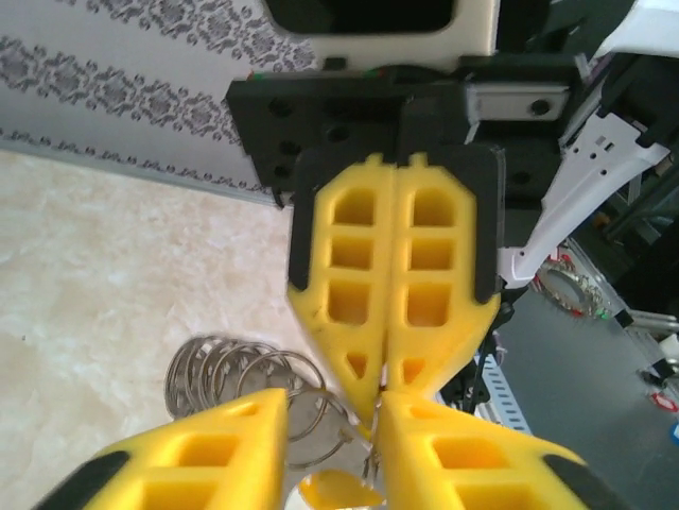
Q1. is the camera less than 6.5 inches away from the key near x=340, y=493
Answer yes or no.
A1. yes

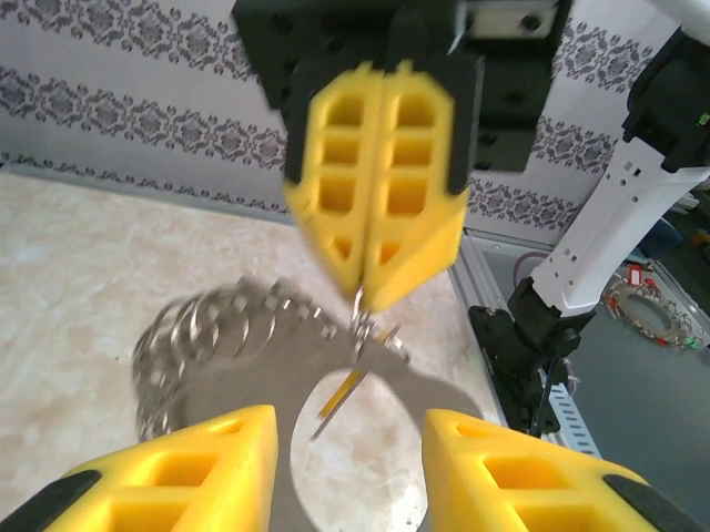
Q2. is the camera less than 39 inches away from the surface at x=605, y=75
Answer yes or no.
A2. yes

